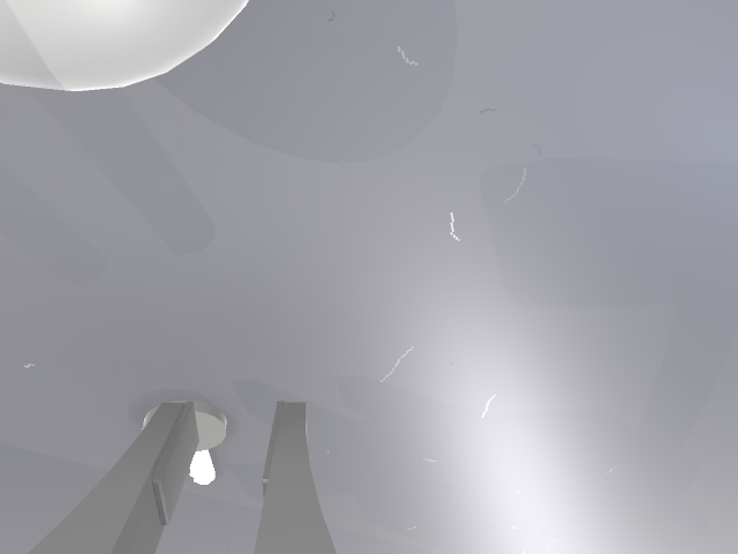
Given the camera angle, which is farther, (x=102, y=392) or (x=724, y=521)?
(x=724, y=521)

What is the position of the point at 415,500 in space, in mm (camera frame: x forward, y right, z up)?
(218, 19, -90)

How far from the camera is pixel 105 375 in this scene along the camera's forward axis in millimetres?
138

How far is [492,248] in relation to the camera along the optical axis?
0.126 meters

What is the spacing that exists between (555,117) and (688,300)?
8.0 centimetres

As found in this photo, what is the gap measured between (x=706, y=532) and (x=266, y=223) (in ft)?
1.066

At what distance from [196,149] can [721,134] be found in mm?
106

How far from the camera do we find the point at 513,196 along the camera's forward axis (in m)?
0.116

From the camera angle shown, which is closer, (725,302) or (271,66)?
(271,66)

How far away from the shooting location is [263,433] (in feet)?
0.548

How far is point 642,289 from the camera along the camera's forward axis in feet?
0.473

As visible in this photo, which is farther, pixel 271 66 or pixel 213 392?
pixel 213 392

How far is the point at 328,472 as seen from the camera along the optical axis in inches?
7.51

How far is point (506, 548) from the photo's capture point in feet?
0.902

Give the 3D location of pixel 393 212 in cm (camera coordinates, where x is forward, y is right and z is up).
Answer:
(11.4, 0.5, 1.4)

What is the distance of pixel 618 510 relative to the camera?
10.21 inches

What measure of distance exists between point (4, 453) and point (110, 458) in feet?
0.092
